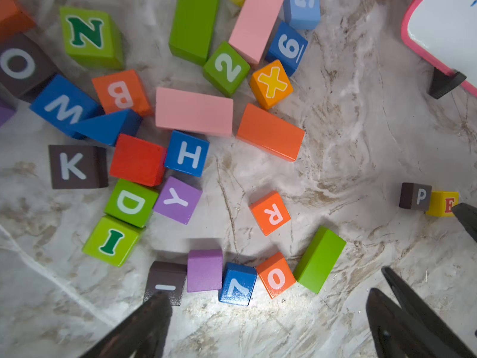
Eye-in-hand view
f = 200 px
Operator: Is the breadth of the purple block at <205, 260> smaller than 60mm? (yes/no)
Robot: yes
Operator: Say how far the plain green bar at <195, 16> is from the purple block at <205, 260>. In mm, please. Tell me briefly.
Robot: About 187mm apart.
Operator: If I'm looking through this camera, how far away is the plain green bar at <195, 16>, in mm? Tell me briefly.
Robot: Around 160mm.
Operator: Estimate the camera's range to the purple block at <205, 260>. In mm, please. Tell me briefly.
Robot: Roughly 176mm.
